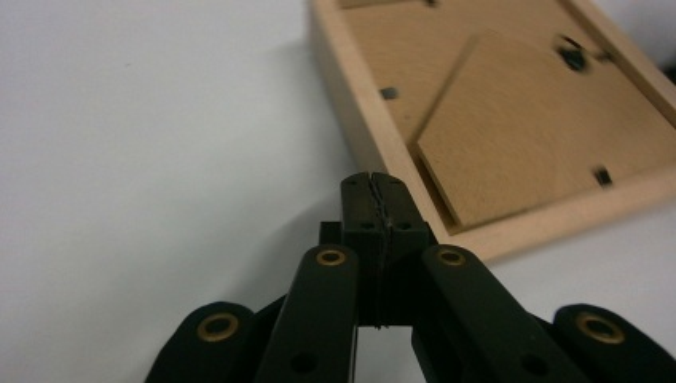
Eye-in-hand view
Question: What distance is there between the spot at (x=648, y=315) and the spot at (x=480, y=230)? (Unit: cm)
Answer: 7 cm

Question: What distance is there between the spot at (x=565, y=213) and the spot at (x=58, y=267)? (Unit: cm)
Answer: 17 cm

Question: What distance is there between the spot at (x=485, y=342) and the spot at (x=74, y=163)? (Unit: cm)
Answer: 15 cm

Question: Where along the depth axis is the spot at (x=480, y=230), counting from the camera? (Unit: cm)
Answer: 11 cm

